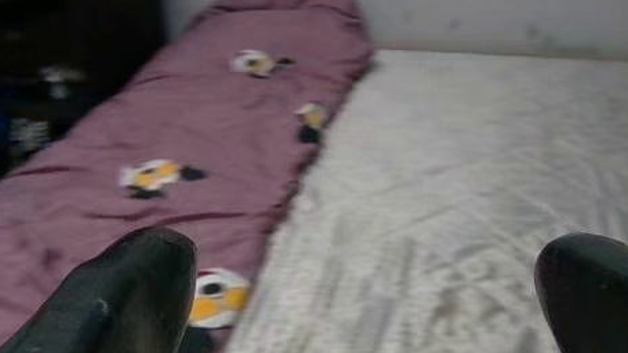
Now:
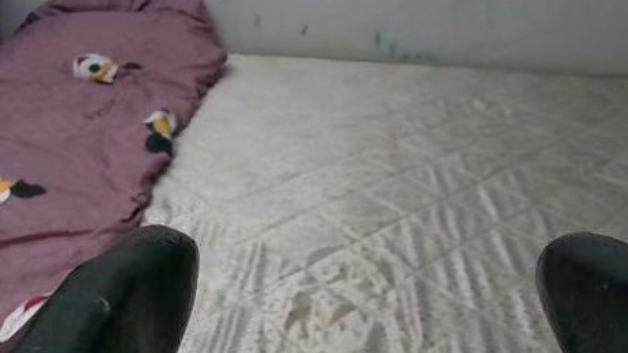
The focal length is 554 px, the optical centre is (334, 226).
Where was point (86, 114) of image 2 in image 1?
[243, 106]
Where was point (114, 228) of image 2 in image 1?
[267, 213]
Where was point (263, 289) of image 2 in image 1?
[408, 282]
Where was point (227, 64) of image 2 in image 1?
[374, 59]
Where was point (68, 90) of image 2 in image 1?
[228, 83]
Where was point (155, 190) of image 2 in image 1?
[304, 179]
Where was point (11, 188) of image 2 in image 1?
[179, 171]
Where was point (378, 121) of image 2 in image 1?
[531, 118]
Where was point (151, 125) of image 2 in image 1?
[302, 117]
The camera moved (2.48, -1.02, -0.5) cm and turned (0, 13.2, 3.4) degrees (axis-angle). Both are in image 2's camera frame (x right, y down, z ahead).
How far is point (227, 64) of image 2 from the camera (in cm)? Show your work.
Same point in image 1: (374, 59)
Lens distortion: small
With the camera's turn undone = (374, 59) rotated by (0, -13.2, -3.4) degrees = (235, 59)
Disparity in x = 235 − 227 = 8 px, too small to triangulate
Estimated depth ≈ 127.6 cm
